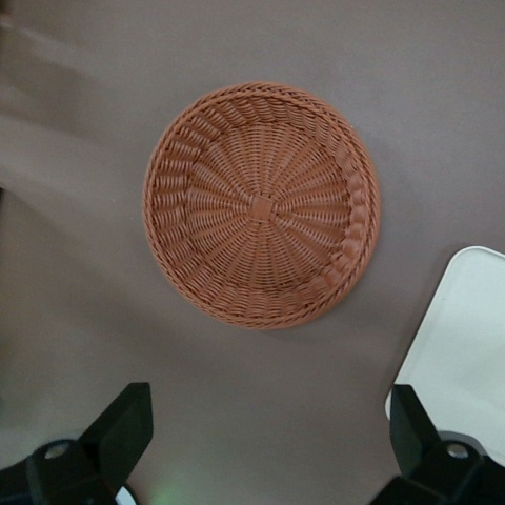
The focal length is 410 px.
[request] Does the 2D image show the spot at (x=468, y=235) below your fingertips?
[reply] no
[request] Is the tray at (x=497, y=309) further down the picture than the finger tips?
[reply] no
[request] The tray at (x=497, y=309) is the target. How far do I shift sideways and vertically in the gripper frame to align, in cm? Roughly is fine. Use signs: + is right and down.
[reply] [26, 7]
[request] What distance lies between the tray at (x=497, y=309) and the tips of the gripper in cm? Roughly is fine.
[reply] 43
